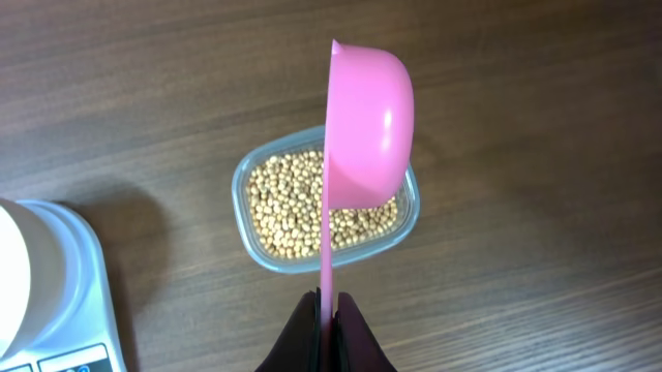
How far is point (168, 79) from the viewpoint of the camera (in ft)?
1.261

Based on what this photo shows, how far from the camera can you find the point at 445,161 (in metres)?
0.373

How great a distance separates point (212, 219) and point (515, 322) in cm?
34.0

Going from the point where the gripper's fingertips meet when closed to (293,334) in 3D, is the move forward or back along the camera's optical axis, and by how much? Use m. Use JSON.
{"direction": "back", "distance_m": 0.027}

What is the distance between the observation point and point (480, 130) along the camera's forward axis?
14.86 inches

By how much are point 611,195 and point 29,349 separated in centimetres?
62.4

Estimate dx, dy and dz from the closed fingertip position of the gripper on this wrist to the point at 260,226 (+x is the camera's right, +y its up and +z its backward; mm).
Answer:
(-60, -2, -207)

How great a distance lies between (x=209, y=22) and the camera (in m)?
0.394

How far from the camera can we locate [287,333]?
68mm

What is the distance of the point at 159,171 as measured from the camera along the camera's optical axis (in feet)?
1.215

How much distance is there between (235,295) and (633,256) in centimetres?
42.9

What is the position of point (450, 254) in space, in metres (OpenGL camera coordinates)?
(0.132, -0.074, -0.359)

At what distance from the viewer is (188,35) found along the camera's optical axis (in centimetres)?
39.1

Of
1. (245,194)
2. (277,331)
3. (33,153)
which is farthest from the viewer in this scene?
(33,153)

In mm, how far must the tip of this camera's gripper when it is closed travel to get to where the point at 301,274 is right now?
270

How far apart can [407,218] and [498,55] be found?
243mm

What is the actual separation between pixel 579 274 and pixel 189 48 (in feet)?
1.650

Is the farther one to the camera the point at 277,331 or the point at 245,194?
the point at 277,331

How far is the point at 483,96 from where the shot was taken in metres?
0.383

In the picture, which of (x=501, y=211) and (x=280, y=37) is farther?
(x=280, y=37)

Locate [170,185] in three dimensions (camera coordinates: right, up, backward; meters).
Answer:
(-0.173, 0.000, -0.368)

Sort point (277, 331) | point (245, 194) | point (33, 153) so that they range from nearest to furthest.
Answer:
1. point (245, 194)
2. point (277, 331)
3. point (33, 153)

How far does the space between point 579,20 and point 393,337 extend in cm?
42.8

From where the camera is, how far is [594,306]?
1.153ft

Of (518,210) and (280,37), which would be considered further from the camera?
(280,37)

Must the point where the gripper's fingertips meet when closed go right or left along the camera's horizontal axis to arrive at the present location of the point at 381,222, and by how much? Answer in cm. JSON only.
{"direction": "right", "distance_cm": 5.2}

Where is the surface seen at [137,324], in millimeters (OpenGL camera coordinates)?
(-200, -146, -348)
